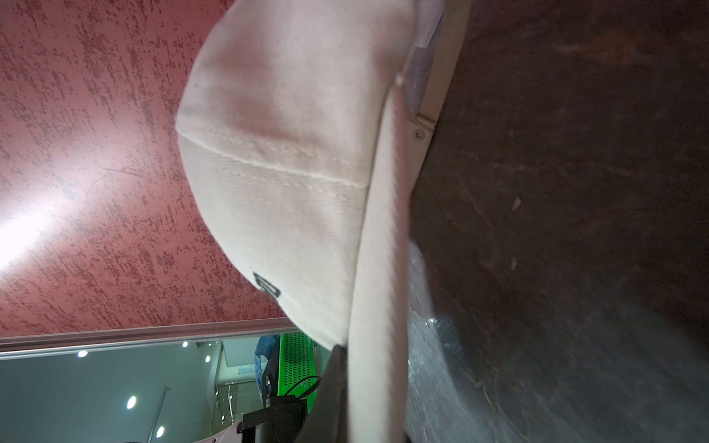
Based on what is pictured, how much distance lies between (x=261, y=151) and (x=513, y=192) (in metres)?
0.123

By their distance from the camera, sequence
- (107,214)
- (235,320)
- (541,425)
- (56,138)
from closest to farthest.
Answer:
1. (541,425)
2. (56,138)
3. (107,214)
4. (235,320)

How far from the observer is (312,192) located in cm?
7.8

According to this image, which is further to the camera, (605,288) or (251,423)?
(251,423)

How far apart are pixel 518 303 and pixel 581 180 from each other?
0.060 meters

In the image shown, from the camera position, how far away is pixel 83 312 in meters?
0.568

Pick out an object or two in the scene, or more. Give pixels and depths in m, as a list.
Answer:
- crown [284, 154]: 0.078 m

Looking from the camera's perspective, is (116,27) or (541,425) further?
(116,27)

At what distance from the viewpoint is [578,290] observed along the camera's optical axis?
0.099 m

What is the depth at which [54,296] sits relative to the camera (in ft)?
1.721

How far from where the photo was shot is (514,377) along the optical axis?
12.5 centimetres

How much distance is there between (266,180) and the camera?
81 mm

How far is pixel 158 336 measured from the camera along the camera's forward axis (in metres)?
0.640

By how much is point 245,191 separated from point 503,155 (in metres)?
0.130

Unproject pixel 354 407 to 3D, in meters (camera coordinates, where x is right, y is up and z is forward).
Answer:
(0.001, -0.046, 0.064)

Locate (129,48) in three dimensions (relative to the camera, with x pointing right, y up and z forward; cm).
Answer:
(-27.6, 19.5, 30.9)

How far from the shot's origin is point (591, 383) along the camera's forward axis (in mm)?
94
